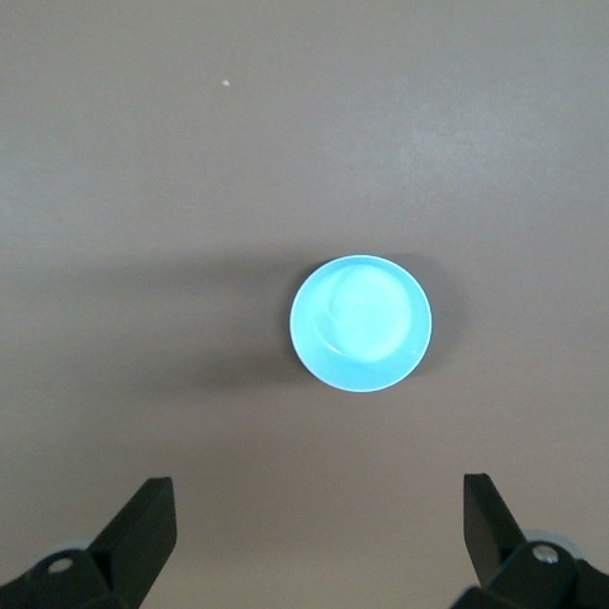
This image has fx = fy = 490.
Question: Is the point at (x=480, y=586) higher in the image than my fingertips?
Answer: no

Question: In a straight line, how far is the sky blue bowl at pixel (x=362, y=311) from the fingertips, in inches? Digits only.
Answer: 11.6

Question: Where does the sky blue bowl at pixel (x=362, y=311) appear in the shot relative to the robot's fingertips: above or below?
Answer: above

